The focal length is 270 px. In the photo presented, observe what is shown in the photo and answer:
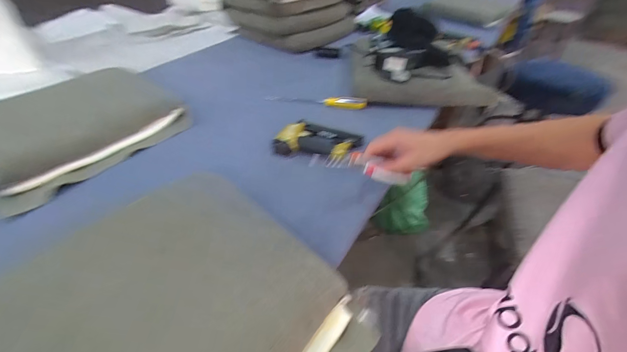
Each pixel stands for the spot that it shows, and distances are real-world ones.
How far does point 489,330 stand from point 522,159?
11.41 inches

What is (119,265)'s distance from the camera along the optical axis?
369 mm

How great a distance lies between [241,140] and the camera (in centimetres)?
72.8

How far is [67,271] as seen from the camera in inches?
14.01

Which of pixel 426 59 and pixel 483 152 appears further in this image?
pixel 426 59

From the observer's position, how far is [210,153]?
680 mm

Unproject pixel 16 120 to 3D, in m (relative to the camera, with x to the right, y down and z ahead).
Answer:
(-0.679, -0.127, 0.610)

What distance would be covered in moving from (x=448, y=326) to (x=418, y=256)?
0.87 m

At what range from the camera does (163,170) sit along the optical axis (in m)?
0.63

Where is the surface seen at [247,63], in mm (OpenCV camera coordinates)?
(-278, -472, 1115)

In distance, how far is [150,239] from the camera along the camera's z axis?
15.97 inches

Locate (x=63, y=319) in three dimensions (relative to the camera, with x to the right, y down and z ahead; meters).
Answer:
(-0.292, 0.168, 0.311)

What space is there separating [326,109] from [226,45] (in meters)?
0.64

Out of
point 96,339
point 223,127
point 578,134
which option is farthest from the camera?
point 223,127

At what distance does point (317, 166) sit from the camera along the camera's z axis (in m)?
0.61

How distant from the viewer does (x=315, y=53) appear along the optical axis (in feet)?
3.58

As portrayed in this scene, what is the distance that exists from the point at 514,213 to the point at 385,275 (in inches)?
21.91

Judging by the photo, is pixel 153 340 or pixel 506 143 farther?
pixel 506 143

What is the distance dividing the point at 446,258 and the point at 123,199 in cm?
128.8

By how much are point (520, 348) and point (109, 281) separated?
50.1 centimetres

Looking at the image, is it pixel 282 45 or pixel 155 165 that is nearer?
pixel 155 165

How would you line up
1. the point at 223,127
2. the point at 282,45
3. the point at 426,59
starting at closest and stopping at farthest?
the point at 223,127 < the point at 426,59 < the point at 282,45

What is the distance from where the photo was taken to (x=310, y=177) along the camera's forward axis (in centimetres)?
60.7
